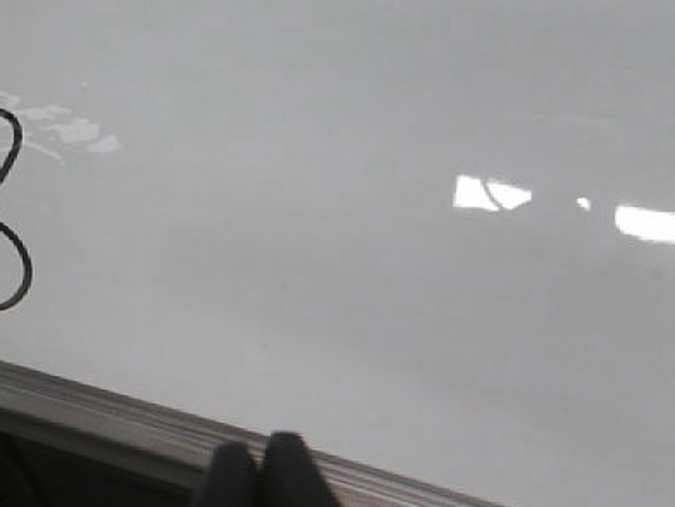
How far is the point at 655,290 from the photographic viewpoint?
26.3 cm

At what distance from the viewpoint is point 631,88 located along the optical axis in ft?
0.83

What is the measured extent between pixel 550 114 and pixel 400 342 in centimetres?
8.6

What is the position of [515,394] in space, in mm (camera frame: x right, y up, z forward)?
(57, -46, 279)

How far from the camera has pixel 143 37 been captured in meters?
0.29

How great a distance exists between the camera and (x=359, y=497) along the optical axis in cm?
29.5

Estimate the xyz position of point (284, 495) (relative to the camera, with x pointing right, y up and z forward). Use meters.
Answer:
(-0.006, -0.027, 0.095)

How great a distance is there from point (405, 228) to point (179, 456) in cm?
12.0

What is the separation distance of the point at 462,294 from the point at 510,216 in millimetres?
29

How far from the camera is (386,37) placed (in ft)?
0.88

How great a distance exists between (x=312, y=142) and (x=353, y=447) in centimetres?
10.7

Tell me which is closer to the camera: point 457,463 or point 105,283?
point 457,463

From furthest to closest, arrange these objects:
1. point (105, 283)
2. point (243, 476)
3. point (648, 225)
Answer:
point (105, 283) > point (648, 225) > point (243, 476)

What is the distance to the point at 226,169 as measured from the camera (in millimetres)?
290

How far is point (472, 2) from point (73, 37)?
138mm

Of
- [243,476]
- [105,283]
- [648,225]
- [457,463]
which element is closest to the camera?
[243,476]

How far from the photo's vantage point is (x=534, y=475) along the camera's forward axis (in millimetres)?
283

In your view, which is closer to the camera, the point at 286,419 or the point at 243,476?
the point at 243,476

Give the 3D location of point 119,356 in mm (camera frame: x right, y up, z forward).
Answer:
(-83, -39, 315)

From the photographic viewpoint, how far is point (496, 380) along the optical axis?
28.0 cm

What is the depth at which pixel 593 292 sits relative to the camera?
0.876 feet

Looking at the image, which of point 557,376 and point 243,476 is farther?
point 557,376

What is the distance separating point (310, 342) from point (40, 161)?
4.80 inches
